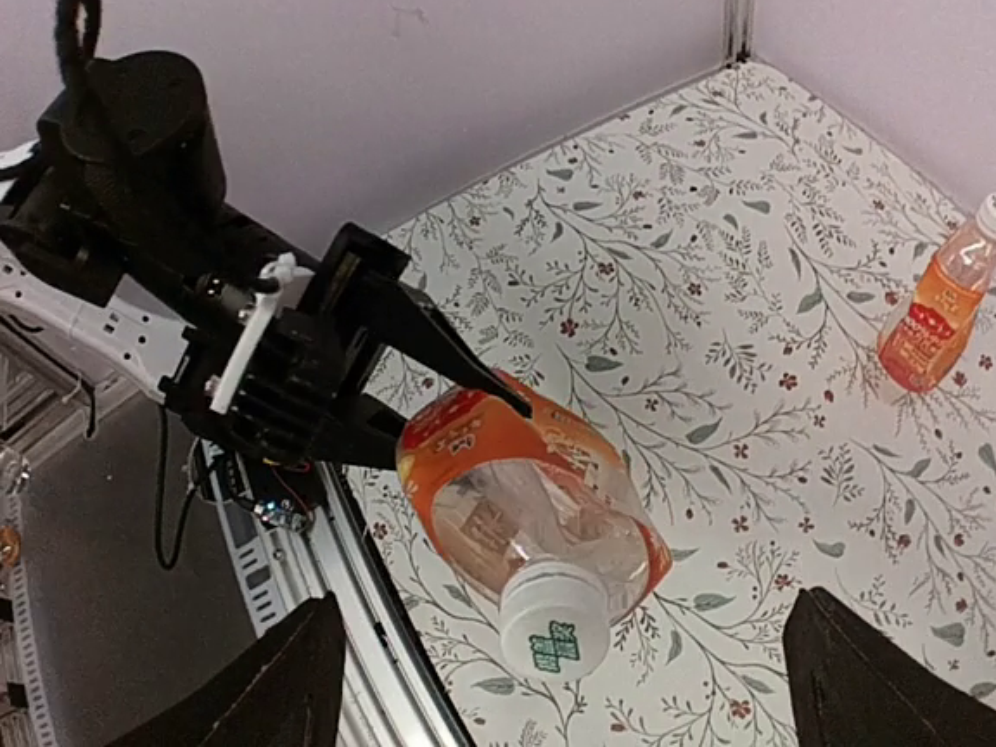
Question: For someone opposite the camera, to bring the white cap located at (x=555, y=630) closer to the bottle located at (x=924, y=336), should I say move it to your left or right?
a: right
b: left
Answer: b

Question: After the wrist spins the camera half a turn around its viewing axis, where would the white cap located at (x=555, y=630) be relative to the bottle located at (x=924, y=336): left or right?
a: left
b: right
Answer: b

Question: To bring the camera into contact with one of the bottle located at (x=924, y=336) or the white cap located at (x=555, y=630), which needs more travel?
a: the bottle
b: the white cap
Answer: a

